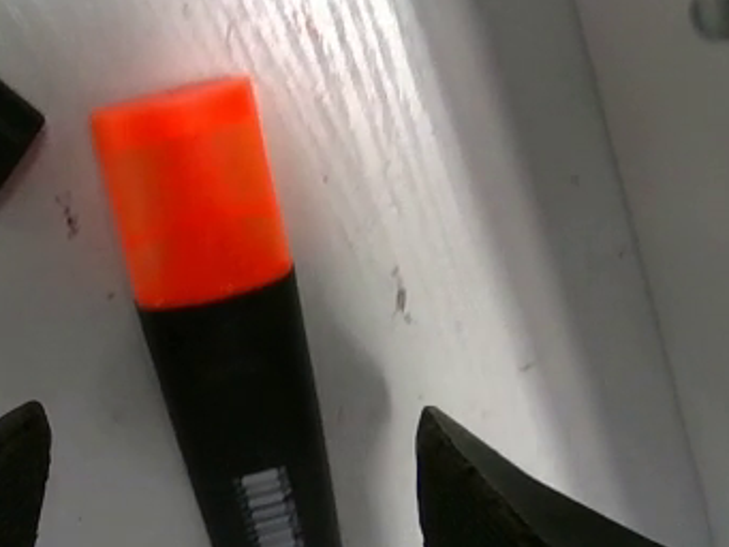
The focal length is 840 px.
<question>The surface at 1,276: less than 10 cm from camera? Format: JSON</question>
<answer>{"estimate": false}</answer>
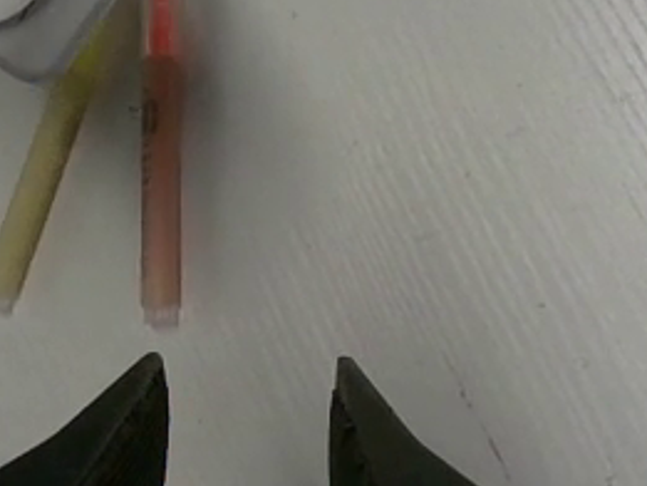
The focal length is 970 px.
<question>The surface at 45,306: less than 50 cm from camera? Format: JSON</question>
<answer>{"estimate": true}</answer>
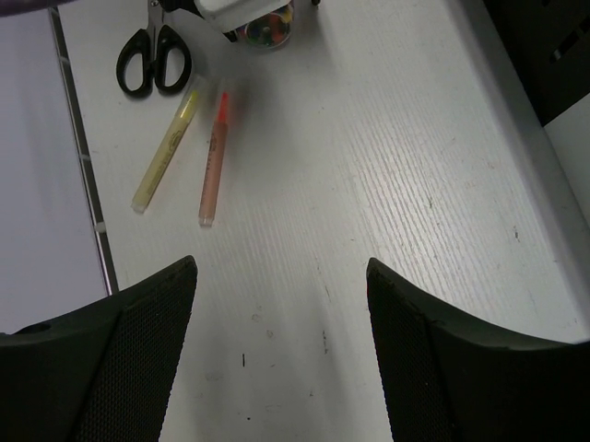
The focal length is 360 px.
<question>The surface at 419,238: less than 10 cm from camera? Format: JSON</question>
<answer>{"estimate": false}</answer>
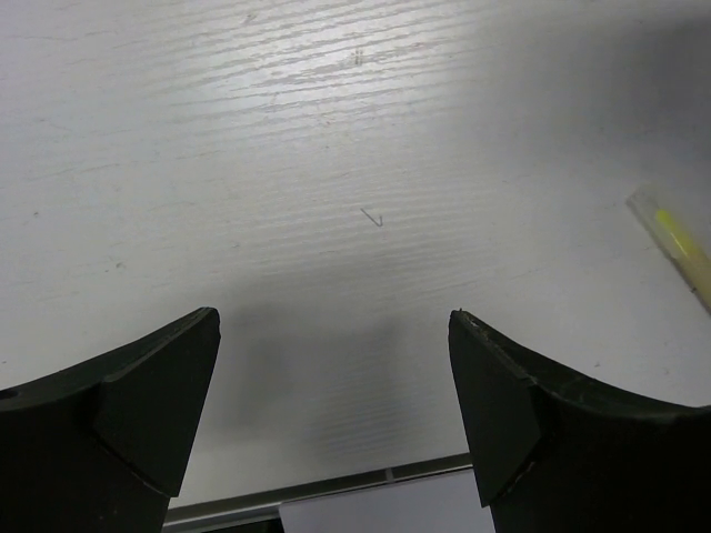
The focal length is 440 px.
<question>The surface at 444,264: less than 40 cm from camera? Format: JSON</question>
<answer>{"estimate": true}</answer>
